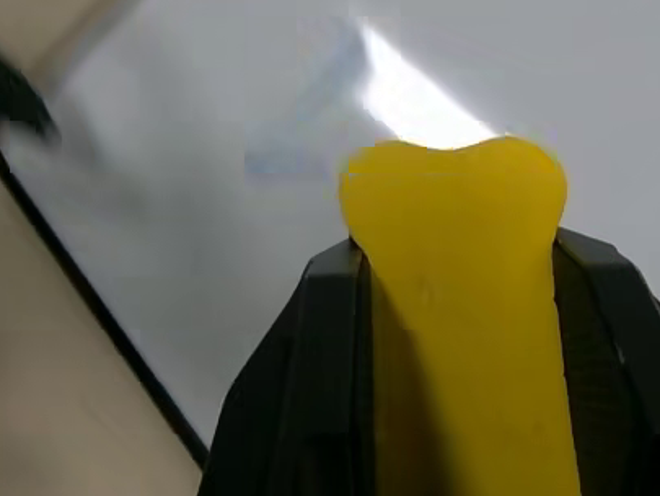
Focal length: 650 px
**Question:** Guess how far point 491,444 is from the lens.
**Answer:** Estimated at 8.3 centimetres.

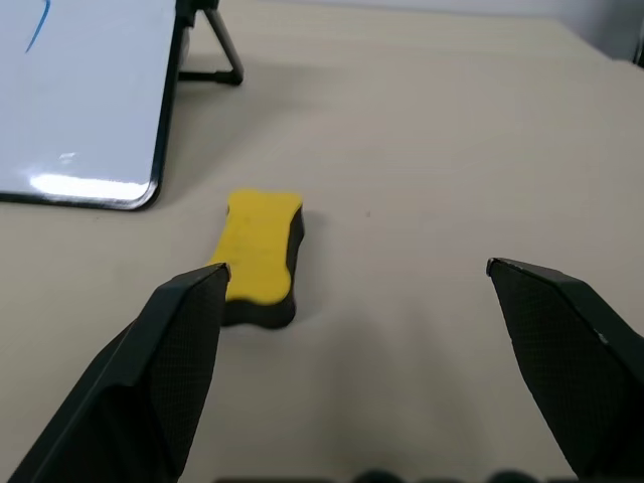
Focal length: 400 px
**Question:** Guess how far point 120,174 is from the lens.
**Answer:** Estimated at 21.4 centimetres.

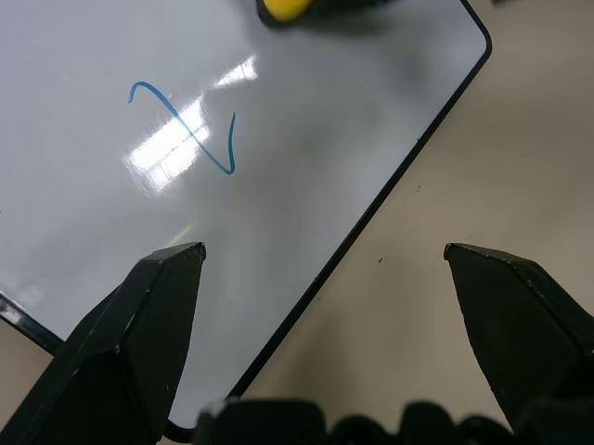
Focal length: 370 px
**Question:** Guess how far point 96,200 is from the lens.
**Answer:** Estimated at 13.2 centimetres.

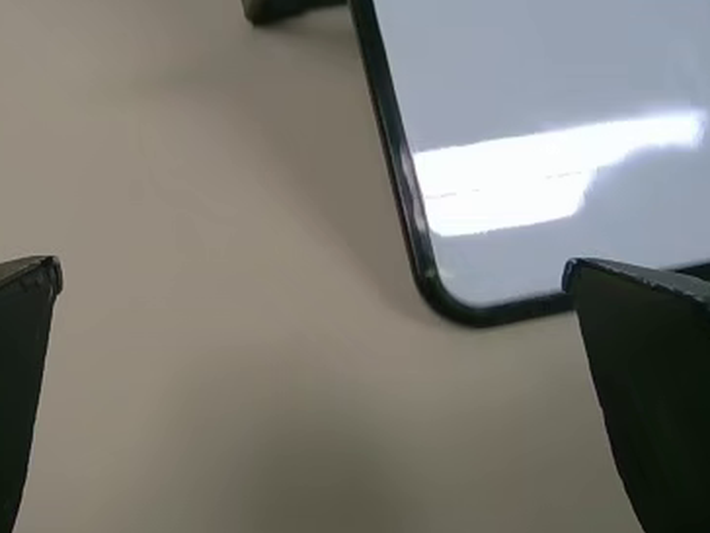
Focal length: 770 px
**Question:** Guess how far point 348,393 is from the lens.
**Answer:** Estimated at 17.0 centimetres.

